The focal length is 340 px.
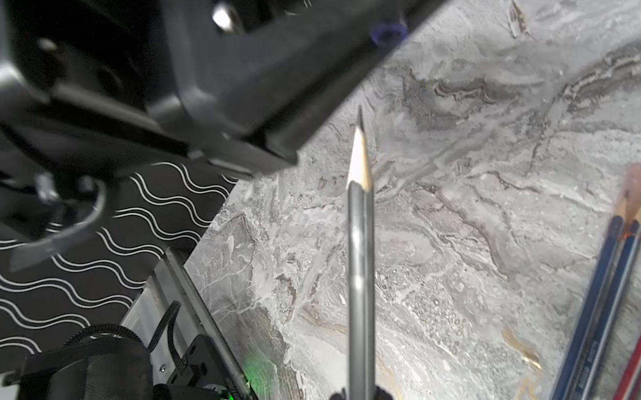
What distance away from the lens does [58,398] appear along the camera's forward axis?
0.754 feet

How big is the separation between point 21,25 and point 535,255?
24.9 cm

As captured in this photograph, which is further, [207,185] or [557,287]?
[207,185]

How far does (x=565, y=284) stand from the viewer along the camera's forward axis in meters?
0.188

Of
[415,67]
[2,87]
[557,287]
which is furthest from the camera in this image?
[415,67]

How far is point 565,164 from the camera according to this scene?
220 mm

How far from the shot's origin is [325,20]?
87 millimetres

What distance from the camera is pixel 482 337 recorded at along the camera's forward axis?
206 millimetres

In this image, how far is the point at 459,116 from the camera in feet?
0.995

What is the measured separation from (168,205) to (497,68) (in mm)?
472

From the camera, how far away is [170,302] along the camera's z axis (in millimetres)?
483

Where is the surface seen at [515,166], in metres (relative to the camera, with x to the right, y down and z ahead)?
(0.151, -0.025, 0.245)

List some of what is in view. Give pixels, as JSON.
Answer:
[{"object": "grey pencil", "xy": [360, 252]}]

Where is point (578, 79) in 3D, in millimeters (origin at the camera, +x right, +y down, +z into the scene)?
(201, -88, 242)

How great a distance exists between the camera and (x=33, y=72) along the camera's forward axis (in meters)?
0.074

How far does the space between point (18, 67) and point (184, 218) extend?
514 millimetres

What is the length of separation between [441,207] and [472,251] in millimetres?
48
